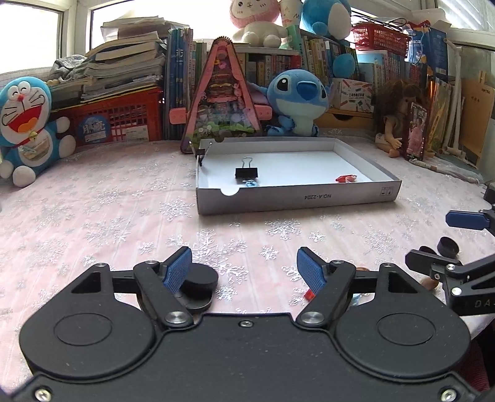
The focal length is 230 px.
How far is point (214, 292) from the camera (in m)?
0.177
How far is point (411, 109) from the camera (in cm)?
48.5
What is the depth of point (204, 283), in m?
0.171
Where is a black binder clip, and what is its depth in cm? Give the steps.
Location: (244, 173)
Edge pixels: (236, 168), (257, 168)
Size in pixels = 257 − 236 = 21 px
Real size ≈ 3.2 cm
Distance = focal length × real size / size in pixels = 230 × 3.2 / 21 = 35.0 cm
